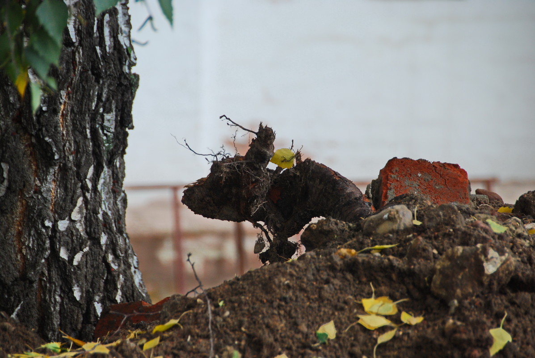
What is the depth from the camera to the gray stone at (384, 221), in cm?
444.9
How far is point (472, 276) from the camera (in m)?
4.376
